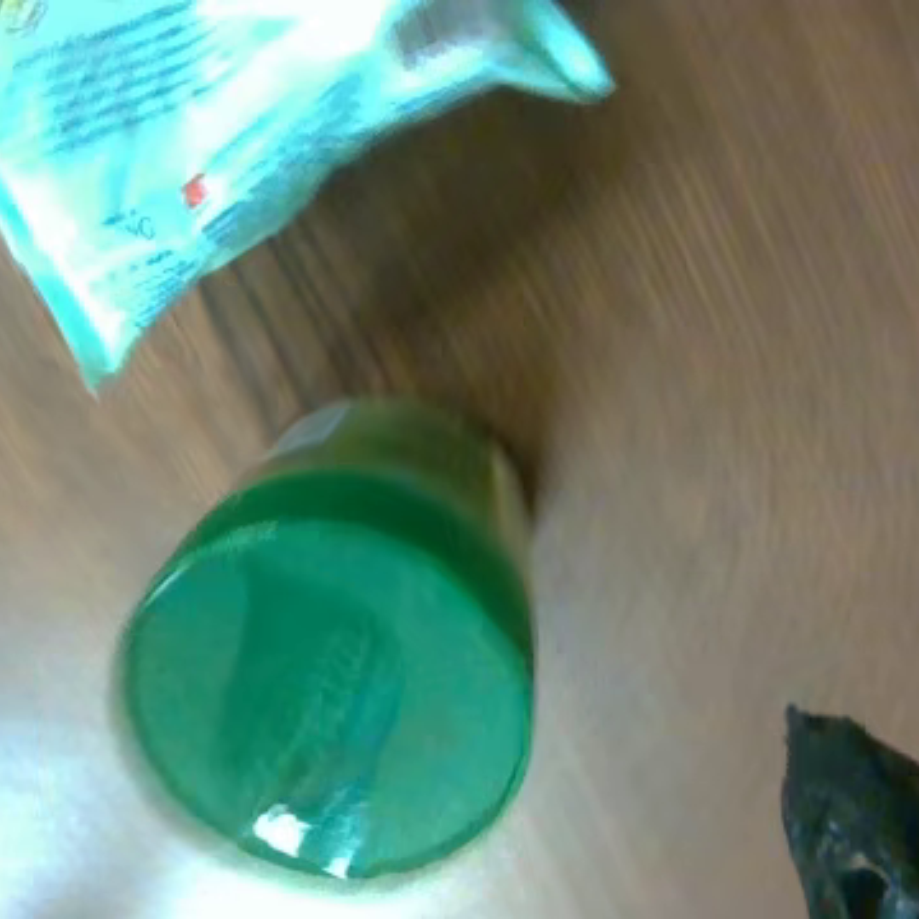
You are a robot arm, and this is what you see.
[request] aligned with the pale green crinkled plastic pouch within 5 centimetres?
[reply] no
[request] If the gripper moves 20 centimetres in the direction it points, is it still short of the pale green crinkled plastic pouch, or not?
[reply] no
[request] Determine whether the green jar is within 8 centimetres of the end-effector fingertips.
[reply] yes
